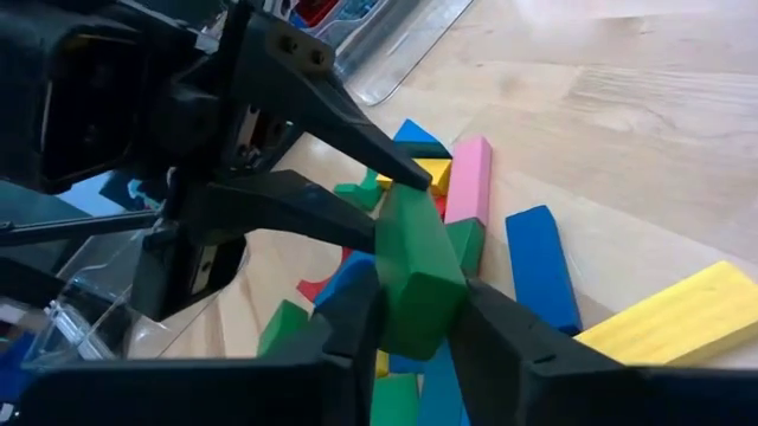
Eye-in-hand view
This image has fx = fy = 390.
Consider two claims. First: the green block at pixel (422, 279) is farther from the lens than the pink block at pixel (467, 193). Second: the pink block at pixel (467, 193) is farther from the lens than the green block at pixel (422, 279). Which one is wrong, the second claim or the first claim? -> the first claim
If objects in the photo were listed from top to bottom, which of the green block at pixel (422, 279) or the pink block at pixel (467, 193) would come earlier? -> the pink block
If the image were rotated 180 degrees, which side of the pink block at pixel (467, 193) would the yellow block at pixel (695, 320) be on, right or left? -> left
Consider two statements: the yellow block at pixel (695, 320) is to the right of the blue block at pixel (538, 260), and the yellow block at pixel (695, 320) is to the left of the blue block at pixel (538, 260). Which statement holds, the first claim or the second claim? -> the first claim
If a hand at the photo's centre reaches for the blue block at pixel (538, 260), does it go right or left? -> right
